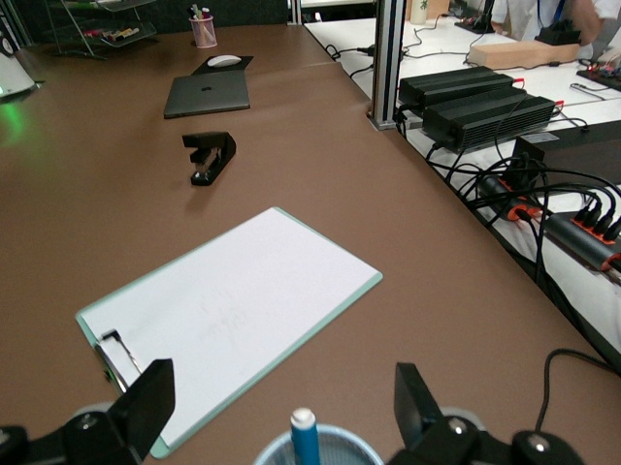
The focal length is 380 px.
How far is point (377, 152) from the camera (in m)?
0.732
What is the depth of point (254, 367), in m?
0.381
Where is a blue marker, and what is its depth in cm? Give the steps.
Location: (304, 436)
Opposite edges: (291, 437), (317, 435)
Size in the image = sqrt((317 - 291)**2 + (437 - 435)**2) = 26 px
True size ~ 1.6 cm
Depth = focal length * true size / size in the image = 380 * 1.6 / 26 = 23.4 cm
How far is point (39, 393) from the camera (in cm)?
36.9
